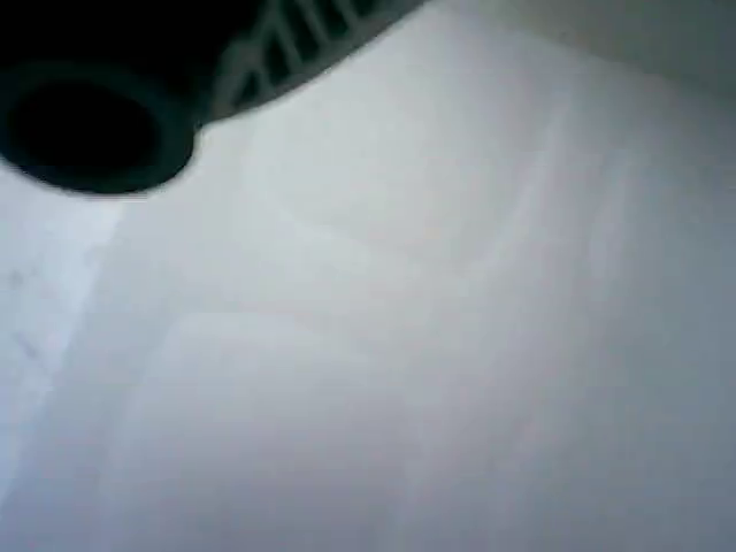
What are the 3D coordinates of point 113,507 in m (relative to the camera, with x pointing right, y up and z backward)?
(-0.116, -0.101, -0.226)

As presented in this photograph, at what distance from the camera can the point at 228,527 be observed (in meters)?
0.234

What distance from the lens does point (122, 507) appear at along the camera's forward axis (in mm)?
227

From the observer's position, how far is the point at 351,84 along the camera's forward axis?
0.732ft

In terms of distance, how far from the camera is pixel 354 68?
223 millimetres

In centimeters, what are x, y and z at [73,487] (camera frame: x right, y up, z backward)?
(-13.2, -9.0, -22.3)

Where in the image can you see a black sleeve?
(86,131)

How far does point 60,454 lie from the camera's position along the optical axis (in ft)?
0.725

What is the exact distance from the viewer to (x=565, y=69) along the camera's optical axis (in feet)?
0.773

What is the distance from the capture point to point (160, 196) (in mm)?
218

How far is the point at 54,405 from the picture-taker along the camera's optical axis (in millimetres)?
219
